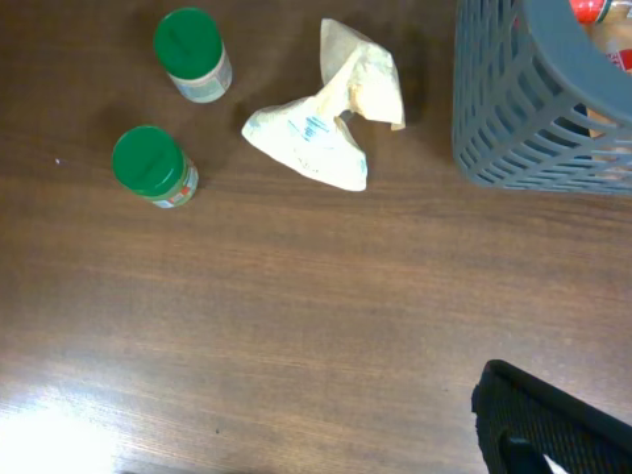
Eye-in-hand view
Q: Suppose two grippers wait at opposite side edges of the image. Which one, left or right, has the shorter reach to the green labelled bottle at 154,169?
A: left
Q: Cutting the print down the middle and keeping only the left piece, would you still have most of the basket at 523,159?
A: no
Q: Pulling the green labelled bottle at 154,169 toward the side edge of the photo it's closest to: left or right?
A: left
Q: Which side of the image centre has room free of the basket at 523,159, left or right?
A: left
